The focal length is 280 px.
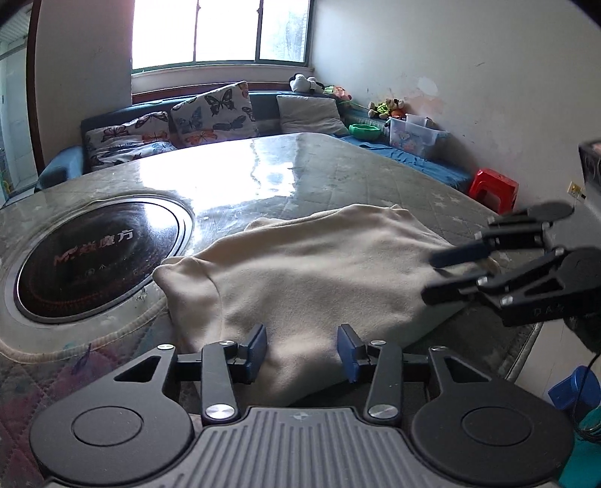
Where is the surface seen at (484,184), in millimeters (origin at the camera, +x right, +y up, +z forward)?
(1119, 513, 1363)

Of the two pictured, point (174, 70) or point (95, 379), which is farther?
point (174, 70)

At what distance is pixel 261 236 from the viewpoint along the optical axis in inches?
8.66

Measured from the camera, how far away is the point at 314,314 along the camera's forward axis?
16.9 centimetres

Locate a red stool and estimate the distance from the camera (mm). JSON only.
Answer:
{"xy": [492, 187], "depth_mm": 1335}

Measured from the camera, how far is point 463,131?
5.095 feet

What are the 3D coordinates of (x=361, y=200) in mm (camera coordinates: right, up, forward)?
(88, 93, 366)

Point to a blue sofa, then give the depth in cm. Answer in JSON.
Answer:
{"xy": [262, 109], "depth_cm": 200.8}

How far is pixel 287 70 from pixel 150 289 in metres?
3.348

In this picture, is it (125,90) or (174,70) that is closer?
(125,90)

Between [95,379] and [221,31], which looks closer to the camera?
[95,379]

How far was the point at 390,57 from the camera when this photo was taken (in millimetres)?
1784

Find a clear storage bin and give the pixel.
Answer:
(413, 135)

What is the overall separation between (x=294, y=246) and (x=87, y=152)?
2067mm

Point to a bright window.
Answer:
(222,29)

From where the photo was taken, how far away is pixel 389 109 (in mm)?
1961

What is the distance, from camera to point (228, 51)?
2333 millimetres

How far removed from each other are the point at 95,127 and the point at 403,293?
239.1 cm

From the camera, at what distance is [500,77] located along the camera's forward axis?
3.737 ft

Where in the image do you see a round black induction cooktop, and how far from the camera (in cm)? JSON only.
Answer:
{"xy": [98, 255], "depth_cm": 24.3}

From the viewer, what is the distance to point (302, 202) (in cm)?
34.7

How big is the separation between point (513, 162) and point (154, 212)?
1976mm
